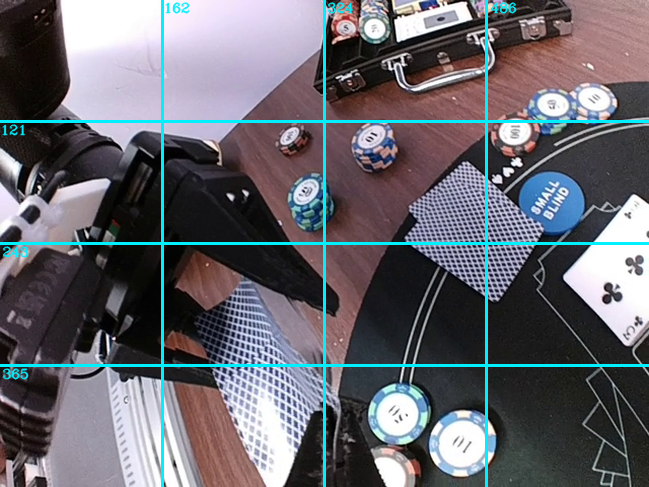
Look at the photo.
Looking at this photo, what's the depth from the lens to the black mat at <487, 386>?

18.0 cm.

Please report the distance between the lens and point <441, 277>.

22.8 cm.

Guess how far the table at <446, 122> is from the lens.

28.7 cm.

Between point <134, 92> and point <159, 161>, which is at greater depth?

Point <134, 92>.

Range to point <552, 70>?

24.7 cm.

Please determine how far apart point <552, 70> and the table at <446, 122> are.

12.0 cm.

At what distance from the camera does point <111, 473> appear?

31.8 cm.

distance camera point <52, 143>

11.7 cm.

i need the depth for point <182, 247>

15.9 cm.

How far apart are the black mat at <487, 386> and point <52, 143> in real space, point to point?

26.5 cm.

